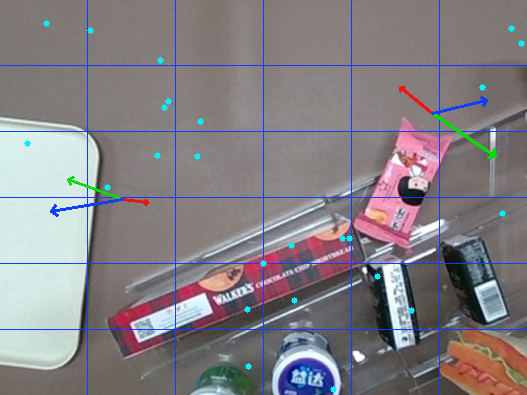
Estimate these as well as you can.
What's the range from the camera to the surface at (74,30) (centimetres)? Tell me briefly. Roughly 62.1 cm from the viewpoint.
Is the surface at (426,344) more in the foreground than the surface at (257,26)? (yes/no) Yes
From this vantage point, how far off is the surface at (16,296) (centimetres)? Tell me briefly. I'd estimate 61.7 cm.
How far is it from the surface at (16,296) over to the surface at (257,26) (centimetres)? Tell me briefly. Close to 39.7 cm.
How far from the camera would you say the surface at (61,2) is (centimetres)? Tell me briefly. I'd say 62.3 cm.
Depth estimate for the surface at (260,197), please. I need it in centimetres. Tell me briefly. It's 60.4 cm away.
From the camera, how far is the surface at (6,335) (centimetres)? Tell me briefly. Depth: 61.6 cm.
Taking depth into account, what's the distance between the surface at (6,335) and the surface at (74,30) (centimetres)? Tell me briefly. Estimated: 34.3 cm.
